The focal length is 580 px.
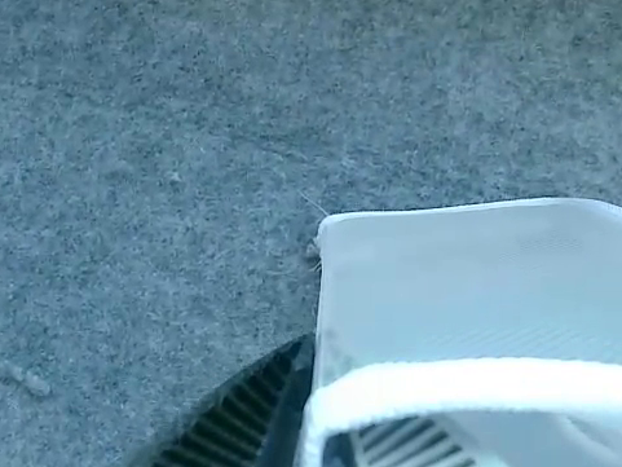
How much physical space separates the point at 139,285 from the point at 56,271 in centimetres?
4.1

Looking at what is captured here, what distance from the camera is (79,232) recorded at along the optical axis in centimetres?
28.5

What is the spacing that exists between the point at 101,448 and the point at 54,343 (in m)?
0.054

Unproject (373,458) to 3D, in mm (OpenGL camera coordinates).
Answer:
(10, -36, -92)

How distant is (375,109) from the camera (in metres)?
0.292

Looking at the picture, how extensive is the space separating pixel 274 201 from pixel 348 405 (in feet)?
0.627

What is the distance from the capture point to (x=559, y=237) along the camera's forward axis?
27.3cm

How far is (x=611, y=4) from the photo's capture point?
0.288 m

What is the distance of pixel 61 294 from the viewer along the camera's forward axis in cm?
28.3

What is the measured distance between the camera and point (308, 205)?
0.939 ft

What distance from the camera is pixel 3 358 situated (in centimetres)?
28.2

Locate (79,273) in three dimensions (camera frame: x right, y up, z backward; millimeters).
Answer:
(-110, -19, -283)

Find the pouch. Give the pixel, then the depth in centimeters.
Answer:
(529, 290), 26.3 centimeters

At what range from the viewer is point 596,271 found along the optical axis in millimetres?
263

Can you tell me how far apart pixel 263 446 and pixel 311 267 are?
185mm
